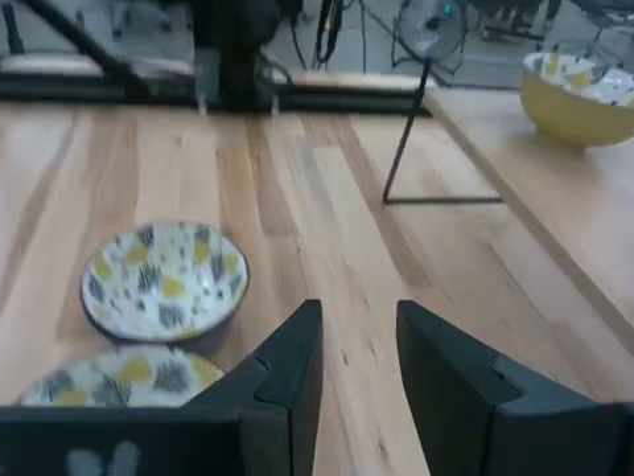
1. With the camera held level facing north, which way from centre lies the top bowl at x=591, y=105, east or west?
East.
2. If you stood where the camera is, facing the same way, which way, left or right, would you turn your head to look straight at the patterned bowl at x=165, y=278?
Left.
